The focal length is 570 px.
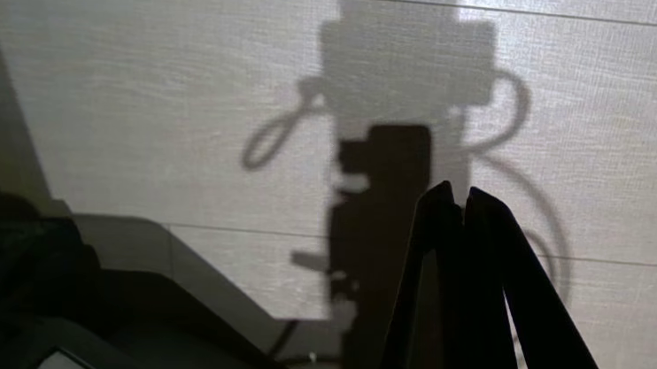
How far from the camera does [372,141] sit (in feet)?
1.53

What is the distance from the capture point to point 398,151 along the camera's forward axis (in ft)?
1.52

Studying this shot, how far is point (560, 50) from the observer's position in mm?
418

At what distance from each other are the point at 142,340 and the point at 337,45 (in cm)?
27.6

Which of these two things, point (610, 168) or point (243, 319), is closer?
point (610, 168)

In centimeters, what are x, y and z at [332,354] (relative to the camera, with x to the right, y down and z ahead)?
(0.4, 16.2, 53.9)

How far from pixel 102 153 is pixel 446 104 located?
287mm

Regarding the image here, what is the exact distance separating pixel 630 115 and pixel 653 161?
0.04 metres

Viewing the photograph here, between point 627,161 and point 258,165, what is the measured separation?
0.30 m

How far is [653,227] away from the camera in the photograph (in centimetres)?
44.6

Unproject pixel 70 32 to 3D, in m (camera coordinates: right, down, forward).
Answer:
(-0.194, -0.115, 0.478)

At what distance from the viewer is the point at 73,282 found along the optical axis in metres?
0.50

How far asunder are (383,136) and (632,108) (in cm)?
19.9

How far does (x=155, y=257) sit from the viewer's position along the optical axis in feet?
1.75

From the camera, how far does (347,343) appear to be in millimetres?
532

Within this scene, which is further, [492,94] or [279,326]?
[279,326]

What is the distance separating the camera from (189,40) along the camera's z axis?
0.47 m

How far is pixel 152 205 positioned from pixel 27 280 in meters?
0.11

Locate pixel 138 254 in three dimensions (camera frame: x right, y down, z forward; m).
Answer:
(-0.167, 0.063, 0.535)

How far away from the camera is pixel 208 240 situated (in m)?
0.52
